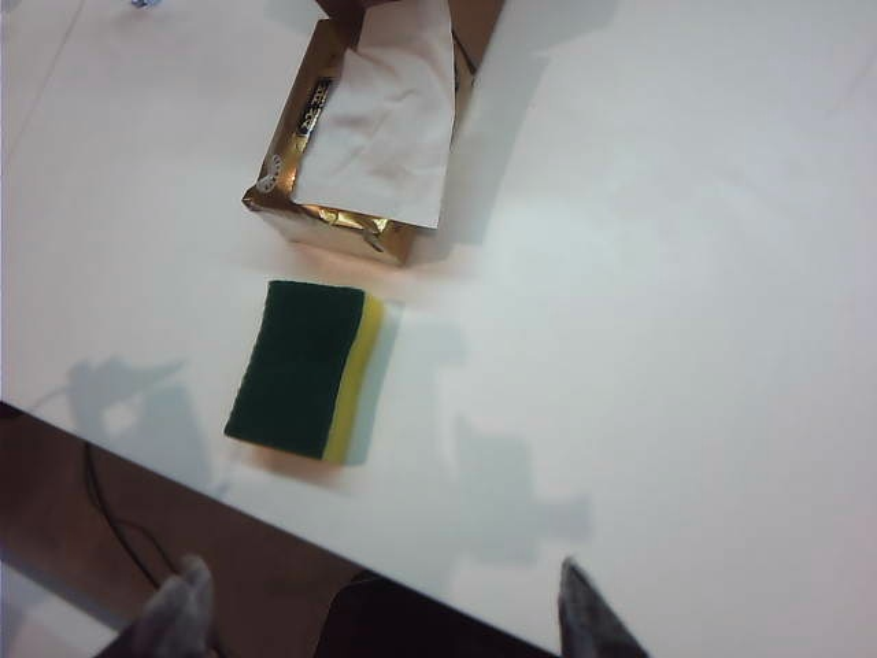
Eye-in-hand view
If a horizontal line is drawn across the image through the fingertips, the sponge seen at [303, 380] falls above it.
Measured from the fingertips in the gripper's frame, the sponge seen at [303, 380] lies 80 millimeters to the left, 137 millimeters down and 233 millimeters forward.
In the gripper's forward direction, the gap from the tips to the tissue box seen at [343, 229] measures 272 millimeters.
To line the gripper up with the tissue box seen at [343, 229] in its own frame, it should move 56 millimeters to the left and 58 millimeters down.
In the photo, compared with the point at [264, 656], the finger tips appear higher.
